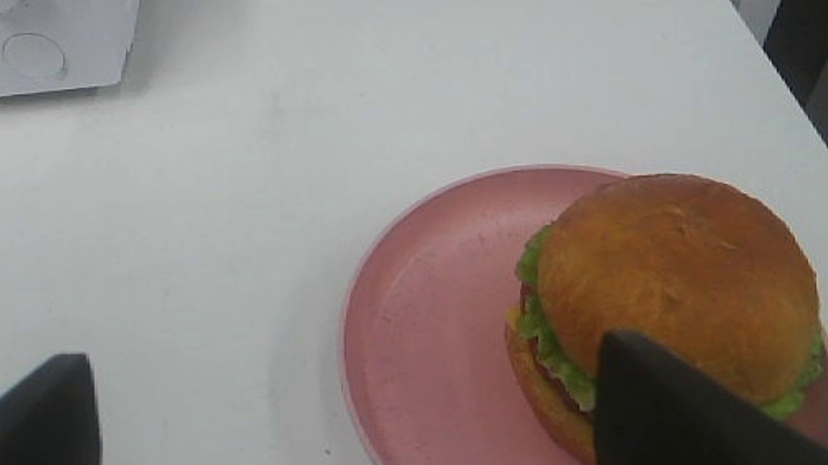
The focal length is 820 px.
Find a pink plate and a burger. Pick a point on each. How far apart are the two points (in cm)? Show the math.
Pink plate: at (434, 379), depth ~ 37.8 cm
Burger: at (674, 287), depth ~ 26.4 cm
Difference in the image plane ~ 8.4 cm
Depth difference = 37.8 - 26.4 = 11.4 cm
Total distance = sqrt(difference in the image plane**2 + depth difference**2) = sqrt(8.4**2 + 11.4**2) = 14.2 cm
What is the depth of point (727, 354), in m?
0.256
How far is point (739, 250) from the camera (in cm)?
26.6
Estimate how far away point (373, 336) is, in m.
0.392
